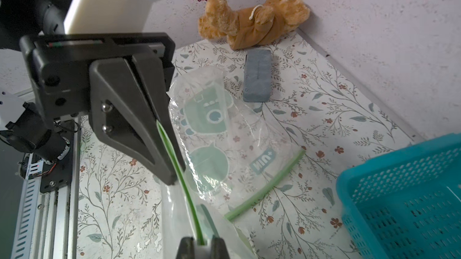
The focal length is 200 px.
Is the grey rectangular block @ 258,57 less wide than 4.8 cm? no
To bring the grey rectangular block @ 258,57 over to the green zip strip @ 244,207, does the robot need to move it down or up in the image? down
